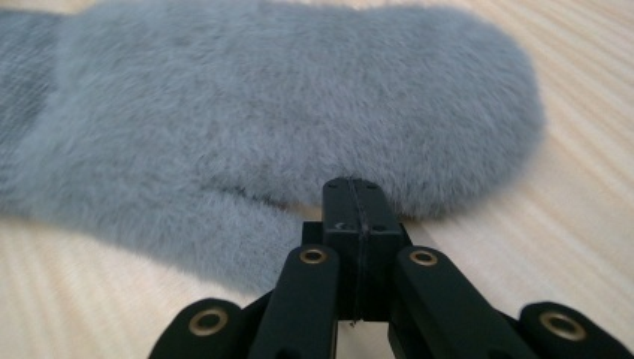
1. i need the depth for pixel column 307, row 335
The camera is 5.0 centimetres from pixel column 307, row 335.
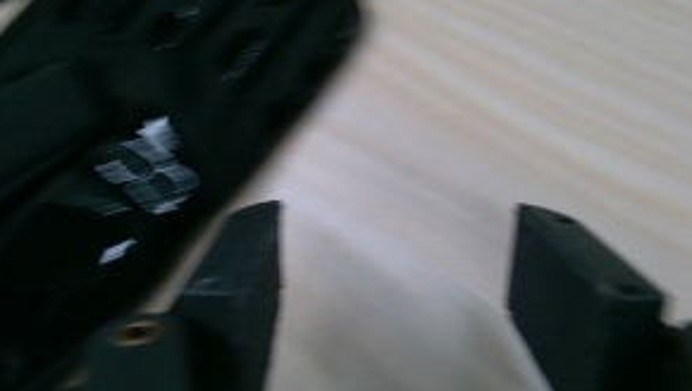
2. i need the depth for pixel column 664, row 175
The camera is 13.8 centimetres from pixel column 664, row 175.
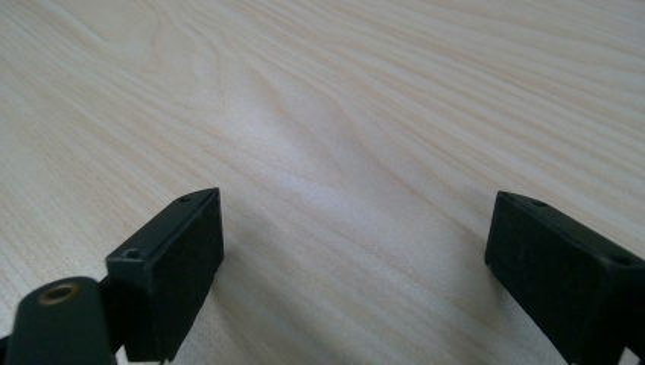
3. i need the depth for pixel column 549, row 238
The camera is 6.8 centimetres from pixel column 549, row 238.
